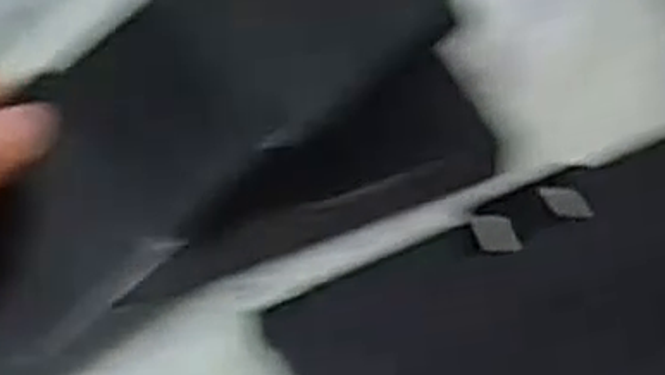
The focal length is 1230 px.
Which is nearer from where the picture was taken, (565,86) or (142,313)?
(142,313)

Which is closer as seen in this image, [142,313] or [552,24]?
[142,313]

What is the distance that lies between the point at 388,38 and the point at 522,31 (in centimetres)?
10.5

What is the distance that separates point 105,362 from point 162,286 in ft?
0.095

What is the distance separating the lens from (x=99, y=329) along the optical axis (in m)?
0.350

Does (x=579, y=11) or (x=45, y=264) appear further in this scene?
(x=579, y=11)

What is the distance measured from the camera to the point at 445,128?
14.71 inches

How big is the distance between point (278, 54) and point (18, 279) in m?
0.099

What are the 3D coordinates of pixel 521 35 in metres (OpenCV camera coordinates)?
(0.065, -0.053, 0.427)

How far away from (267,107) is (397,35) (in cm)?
4.1

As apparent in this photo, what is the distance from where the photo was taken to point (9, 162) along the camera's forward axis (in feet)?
1.109

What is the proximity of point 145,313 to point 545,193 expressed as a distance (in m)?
0.119

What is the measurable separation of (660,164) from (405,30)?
8.6 centimetres

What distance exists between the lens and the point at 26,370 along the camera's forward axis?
1.142 feet

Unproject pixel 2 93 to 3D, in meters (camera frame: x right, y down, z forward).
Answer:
(-0.094, -0.027, 0.345)

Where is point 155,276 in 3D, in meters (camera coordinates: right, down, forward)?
(-0.049, 0.025, 0.341)

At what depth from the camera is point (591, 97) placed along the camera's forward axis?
0.400m

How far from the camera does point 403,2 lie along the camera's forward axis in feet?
1.099

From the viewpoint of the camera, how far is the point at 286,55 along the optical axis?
1.124 feet

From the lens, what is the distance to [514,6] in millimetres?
436

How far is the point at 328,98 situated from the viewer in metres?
0.337
